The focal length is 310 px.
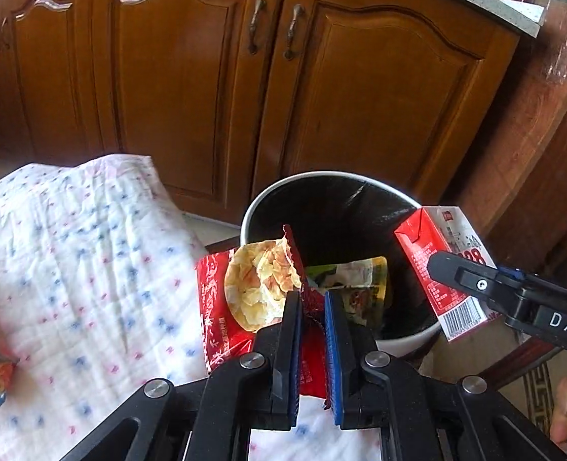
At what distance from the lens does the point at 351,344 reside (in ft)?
0.285

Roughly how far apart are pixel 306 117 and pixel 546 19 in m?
0.596

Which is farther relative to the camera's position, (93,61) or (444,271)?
(93,61)

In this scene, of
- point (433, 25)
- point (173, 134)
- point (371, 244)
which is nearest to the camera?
point (371, 244)

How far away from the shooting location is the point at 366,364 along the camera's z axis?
0.076 metres

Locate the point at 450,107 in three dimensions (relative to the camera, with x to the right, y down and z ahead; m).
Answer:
(0.331, -0.248, 0.531)

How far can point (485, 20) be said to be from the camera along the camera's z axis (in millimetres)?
383

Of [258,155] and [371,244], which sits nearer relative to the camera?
[371,244]

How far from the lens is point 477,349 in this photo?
0.746 meters

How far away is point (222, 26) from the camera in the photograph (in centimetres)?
50.1

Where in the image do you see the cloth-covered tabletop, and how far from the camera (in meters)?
[70, 258], 0.232 meters

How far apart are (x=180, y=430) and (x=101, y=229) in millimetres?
250

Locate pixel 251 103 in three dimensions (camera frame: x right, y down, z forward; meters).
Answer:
(-0.070, -0.261, 0.612)

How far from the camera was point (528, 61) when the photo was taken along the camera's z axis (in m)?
0.444

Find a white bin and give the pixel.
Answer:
[257, 208]

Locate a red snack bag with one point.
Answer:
[222, 305]

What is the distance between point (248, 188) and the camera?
0.779m

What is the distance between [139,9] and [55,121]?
470 millimetres

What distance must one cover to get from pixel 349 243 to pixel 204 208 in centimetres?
57.0

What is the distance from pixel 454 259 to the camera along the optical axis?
151mm
